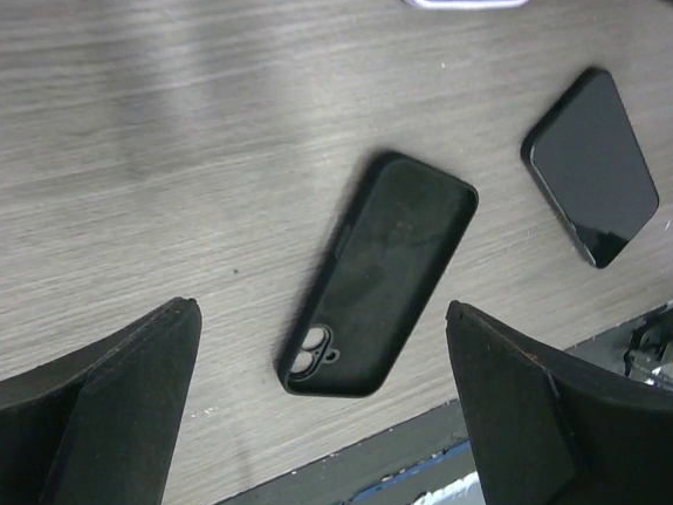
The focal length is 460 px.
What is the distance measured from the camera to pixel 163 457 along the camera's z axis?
11.6cm

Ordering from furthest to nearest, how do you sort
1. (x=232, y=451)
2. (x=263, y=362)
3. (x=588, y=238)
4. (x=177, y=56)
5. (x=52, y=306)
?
(x=588, y=238), (x=232, y=451), (x=263, y=362), (x=52, y=306), (x=177, y=56)

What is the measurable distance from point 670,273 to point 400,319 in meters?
0.30

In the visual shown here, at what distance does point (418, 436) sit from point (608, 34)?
30.3 cm

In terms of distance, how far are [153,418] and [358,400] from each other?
22.2 centimetres

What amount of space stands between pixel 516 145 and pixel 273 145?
0.15 meters

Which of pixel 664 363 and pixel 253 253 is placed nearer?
pixel 253 253

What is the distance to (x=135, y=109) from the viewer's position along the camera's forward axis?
18.0 cm

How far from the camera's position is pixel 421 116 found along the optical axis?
23.6cm

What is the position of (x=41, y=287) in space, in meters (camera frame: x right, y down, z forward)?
(-0.127, 0.015, 0.194)

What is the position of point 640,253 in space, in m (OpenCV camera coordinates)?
(0.255, 0.001, 0.384)

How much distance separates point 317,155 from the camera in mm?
221

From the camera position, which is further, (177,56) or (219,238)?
(219,238)

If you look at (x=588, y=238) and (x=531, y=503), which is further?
(x=588, y=238)

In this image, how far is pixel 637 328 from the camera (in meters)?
0.44

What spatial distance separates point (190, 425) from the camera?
26.2 centimetres

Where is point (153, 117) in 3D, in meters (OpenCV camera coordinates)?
(-0.074, -0.054, 0.184)

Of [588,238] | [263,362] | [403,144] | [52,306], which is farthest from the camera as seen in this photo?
[588,238]

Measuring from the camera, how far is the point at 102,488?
8.5 cm

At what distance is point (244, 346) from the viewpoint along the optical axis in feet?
0.83

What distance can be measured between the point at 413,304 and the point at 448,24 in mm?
158

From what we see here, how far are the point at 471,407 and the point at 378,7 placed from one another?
17.0 cm

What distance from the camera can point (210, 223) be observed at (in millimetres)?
214
